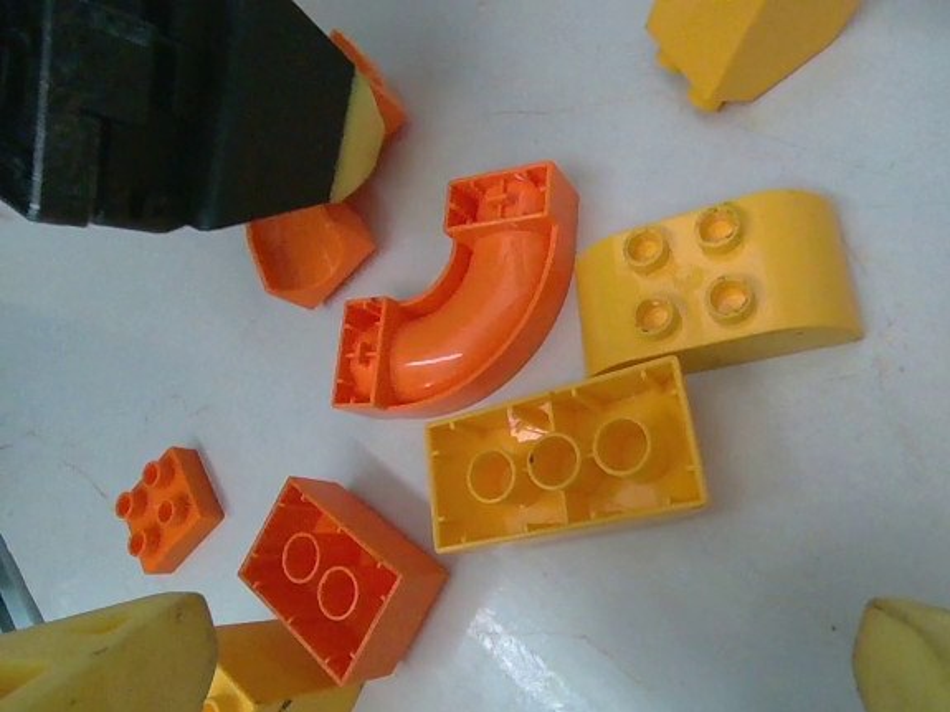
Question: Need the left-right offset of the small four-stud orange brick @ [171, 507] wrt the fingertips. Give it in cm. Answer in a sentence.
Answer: The TCP must translate sideways to align with the small four-stud orange brick @ [171, 507], by 12.1cm left.

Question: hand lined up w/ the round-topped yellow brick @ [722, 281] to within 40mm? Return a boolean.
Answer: False

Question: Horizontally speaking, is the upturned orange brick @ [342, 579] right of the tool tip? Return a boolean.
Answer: False

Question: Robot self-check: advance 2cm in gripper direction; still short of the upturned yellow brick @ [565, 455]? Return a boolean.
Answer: True

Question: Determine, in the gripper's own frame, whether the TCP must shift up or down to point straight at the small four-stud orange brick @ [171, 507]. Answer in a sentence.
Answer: To aim directly at the small four-stud orange brick @ [171, 507], the end effector must shift, in its own frame, down.

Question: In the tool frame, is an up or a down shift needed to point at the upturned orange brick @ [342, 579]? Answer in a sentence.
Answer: For pointing at the upturned orange brick @ [342, 579], the required vertical shift in the tool frame is down.

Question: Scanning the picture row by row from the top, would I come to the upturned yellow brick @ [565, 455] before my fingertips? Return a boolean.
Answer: True.

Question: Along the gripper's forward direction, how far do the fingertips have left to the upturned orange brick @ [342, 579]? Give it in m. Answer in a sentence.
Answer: The approach depth from the fingertips to the upturned orange brick @ [342, 579] is about 0.059m.

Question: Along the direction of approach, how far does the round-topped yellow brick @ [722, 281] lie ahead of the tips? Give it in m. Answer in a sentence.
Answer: The forward offset of the round-topped yellow brick @ [722, 281] from the gripper's fingertips along the approach axis is 0.062m.

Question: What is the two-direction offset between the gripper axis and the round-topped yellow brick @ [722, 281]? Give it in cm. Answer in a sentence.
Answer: The sideways and vertical offset from the gripper's axis to the round-topped yellow brick @ [722, 281] is 3.9cm right and 3.3cm up.

